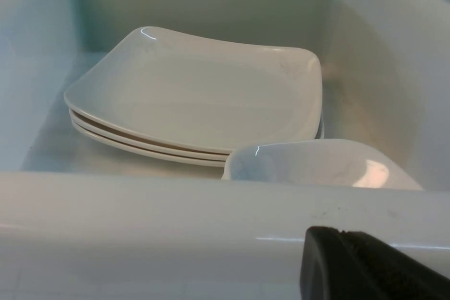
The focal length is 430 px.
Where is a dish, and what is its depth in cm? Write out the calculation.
Pixel: (198, 94)
Edge pixels: (83, 75), (320, 110)
Apparent size = √((320 − 83)² + (110 − 75)²) = 240 px
Real size ≈ 22.4 cm
Depth = focal length × real size ÷ apparent size = 430 × 22.4 ÷ 240 = 40.1 cm
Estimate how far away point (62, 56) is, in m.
0.47
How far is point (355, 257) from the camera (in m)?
0.10
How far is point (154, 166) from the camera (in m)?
0.35
